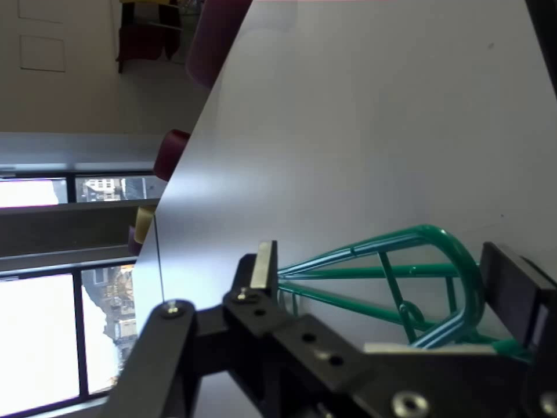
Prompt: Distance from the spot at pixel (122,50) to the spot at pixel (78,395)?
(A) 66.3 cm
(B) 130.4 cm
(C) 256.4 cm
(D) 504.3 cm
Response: (C) 256.4 cm

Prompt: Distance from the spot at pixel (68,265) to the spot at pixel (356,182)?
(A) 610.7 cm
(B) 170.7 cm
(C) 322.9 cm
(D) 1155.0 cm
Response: (C) 322.9 cm

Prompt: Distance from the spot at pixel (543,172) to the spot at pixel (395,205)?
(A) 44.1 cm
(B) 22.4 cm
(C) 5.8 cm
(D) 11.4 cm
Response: (D) 11.4 cm

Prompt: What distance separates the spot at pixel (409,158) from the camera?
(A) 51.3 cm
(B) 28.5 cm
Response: (B) 28.5 cm

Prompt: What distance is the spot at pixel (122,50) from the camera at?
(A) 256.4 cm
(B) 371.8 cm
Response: (A) 256.4 cm

